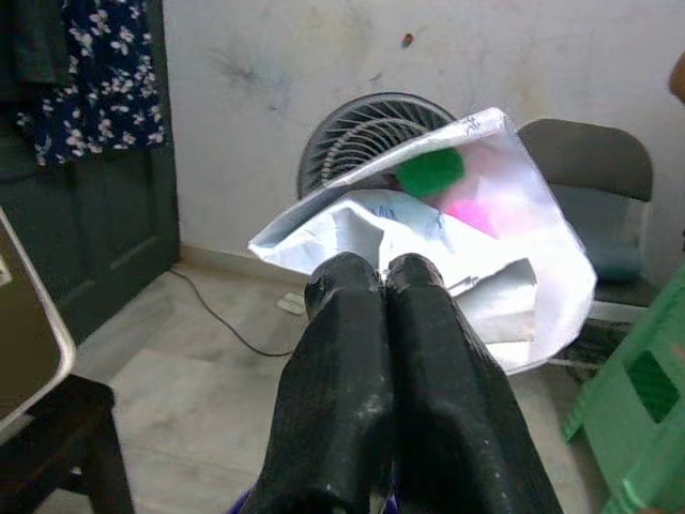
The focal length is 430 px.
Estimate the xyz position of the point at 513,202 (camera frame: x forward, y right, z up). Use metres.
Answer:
(0.126, 0.050, 0.014)

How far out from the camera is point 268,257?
125 mm

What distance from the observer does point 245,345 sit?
3.902ft

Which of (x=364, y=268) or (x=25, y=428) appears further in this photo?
(x=25, y=428)

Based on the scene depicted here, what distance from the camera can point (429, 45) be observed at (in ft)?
3.763

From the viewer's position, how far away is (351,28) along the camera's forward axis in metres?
1.161

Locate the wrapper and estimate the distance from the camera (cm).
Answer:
[482,246], 12.5 cm

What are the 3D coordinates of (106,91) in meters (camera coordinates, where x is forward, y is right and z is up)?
(1.015, -0.554, 0.377)

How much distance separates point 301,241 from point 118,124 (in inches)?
43.92

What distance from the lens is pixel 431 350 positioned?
0.063 metres

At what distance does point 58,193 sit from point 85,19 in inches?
15.04

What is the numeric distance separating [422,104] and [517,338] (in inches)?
19.92

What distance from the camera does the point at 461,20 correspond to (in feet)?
3.644

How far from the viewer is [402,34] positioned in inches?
45.19

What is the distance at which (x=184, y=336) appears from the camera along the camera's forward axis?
1186 mm

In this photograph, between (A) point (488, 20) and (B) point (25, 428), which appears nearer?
(B) point (25, 428)

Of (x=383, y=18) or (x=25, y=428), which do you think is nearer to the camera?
(x=25, y=428)

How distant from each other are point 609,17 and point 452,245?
125.5cm
